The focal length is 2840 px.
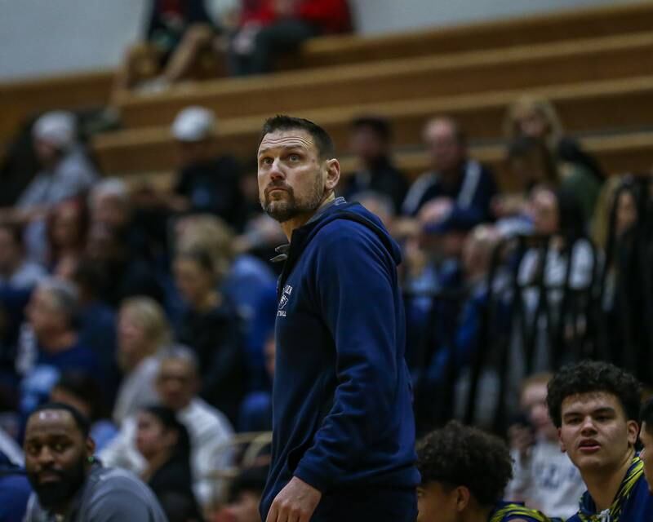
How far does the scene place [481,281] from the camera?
15258mm

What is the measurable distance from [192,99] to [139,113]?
3.27ft

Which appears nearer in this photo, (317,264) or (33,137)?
(317,264)

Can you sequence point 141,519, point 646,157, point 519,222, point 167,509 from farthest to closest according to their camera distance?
1. point 646,157
2. point 519,222
3. point 167,509
4. point 141,519

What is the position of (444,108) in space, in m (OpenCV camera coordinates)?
(0.95, -1.23, 22.95)

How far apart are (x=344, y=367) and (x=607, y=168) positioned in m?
14.1

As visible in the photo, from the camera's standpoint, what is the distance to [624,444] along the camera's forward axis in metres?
7.75

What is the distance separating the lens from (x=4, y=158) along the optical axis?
26.1m

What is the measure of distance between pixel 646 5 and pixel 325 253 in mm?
16711

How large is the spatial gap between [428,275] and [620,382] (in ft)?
28.8

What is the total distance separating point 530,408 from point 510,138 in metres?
5.72

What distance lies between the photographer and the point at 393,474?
674 cm

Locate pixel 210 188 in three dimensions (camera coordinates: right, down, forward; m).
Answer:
(-0.89, -0.55, 21.64)

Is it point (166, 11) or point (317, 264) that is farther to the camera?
point (166, 11)

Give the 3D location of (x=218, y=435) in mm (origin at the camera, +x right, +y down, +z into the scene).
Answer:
(-591, 957, 15539)

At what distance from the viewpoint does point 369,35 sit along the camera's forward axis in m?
26.3

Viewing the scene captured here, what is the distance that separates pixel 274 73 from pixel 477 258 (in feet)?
36.5

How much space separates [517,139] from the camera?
16703mm

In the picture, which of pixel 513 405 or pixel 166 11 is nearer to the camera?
pixel 513 405

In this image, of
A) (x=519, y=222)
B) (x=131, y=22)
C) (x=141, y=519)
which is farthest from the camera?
(x=131, y=22)

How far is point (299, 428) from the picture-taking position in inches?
271

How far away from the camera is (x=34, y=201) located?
24312mm

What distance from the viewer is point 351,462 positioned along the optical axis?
21.6ft
